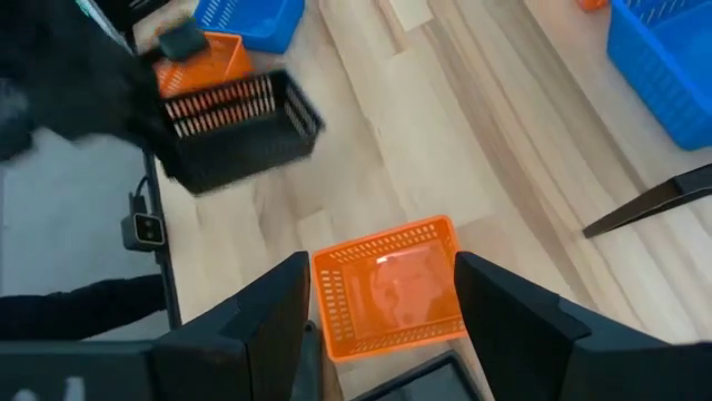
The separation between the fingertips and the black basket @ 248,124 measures 29.2 centimetres.
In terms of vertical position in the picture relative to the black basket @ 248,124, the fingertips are further down.
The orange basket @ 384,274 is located 31.7 centimetres from the end effector's fingertips.
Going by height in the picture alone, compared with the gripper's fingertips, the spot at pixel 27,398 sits lower.
